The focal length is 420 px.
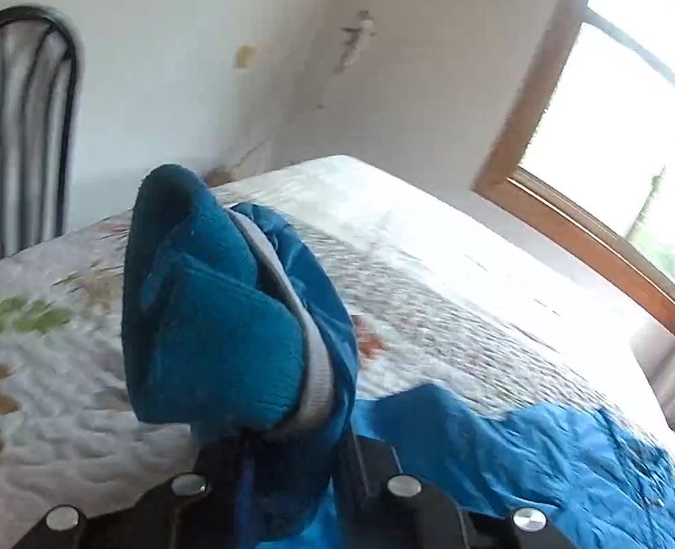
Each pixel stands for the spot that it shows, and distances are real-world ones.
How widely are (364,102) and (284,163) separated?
497 millimetres

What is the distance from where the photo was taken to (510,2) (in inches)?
59.00

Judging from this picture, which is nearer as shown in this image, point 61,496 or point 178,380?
point 178,380

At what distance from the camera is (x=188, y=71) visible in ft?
3.851

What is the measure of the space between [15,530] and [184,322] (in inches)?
8.46

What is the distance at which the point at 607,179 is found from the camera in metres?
1.743

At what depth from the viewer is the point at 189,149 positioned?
55.70 inches

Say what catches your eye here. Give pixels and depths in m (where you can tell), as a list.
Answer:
- black metal chair (11, 135): 0.646 m
- wooden-framed window (650, 135)

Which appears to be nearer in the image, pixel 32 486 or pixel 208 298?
pixel 208 298

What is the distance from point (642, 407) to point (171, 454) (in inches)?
34.50

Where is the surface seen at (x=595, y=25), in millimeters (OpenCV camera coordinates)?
(1258, -1204, 1425)

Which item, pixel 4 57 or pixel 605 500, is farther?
pixel 4 57

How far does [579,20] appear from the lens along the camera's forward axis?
1.441m

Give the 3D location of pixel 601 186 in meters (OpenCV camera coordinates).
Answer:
(1.344, -0.468, 1.767)

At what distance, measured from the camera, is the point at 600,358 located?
29.87 inches

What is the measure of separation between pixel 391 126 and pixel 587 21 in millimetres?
1167

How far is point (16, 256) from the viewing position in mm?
331

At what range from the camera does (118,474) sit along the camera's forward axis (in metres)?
0.214
